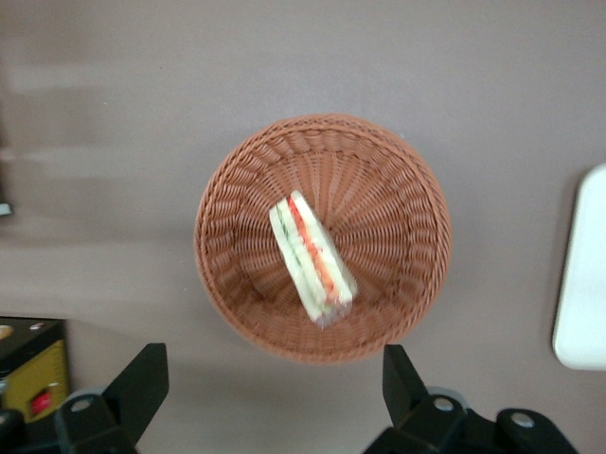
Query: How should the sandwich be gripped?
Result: Gently, without squashing it
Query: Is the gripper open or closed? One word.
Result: Open
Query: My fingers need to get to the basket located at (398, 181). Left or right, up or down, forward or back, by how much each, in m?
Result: 0.123 to the right, then 0.066 up, then 0.285 forward
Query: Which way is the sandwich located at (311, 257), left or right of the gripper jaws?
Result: right
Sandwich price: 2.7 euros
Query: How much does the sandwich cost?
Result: The sandwich costs 2.7 euros.
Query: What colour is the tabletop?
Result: The tabletop is grey.
